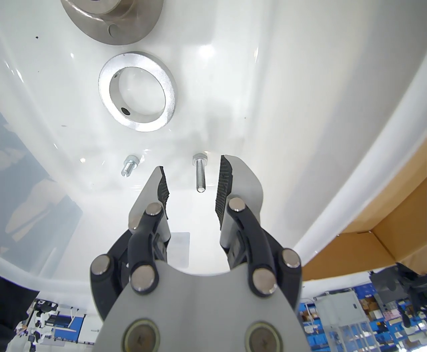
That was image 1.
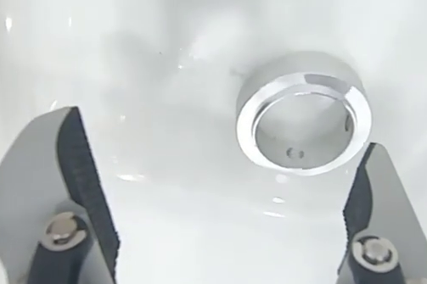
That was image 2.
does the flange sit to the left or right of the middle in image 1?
Left.
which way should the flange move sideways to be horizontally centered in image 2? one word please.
Left.
